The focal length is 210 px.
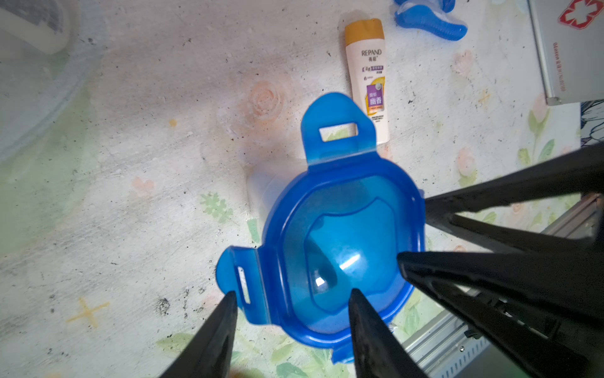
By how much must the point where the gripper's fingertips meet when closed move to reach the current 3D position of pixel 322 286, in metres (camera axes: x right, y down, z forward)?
(0.012, -0.007, 0.000)

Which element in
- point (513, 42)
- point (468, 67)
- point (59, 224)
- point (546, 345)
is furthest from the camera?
point (513, 42)

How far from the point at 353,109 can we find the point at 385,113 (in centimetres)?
16.2

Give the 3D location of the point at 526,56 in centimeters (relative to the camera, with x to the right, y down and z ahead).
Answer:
(36.0, -18.4, 33.0)

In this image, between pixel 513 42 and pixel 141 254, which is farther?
pixel 513 42

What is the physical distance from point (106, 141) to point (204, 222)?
0.103 m

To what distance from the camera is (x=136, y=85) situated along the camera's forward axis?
18.0 centimetres

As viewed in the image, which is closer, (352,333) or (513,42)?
(352,333)

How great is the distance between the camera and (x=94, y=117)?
174mm

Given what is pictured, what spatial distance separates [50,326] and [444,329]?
510mm

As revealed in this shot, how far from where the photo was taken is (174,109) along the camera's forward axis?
191 millimetres

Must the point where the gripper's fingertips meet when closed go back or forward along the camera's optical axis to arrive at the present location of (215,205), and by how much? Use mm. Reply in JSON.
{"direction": "forward", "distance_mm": 118}

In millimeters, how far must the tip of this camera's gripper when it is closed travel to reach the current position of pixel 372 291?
42

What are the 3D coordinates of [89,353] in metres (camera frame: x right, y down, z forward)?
(-0.190, 0.148, 0.195)

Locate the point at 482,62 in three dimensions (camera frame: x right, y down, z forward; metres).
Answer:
(0.267, -0.162, 0.302)

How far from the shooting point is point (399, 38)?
0.838ft

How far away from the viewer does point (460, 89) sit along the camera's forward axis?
296mm

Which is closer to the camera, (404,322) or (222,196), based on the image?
(222,196)

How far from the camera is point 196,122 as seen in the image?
19.8 centimetres

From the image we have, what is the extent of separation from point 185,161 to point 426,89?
0.303m

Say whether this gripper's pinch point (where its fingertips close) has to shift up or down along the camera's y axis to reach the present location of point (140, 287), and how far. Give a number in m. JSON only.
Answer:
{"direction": "down", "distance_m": 0.042}

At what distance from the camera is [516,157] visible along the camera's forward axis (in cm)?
35.6

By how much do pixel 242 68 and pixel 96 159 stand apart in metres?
0.147

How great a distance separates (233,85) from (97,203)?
0.154m

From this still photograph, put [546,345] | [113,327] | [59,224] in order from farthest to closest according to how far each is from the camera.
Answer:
[113,327], [59,224], [546,345]

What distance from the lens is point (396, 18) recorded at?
0.245 metres

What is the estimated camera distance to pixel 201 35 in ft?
0.624
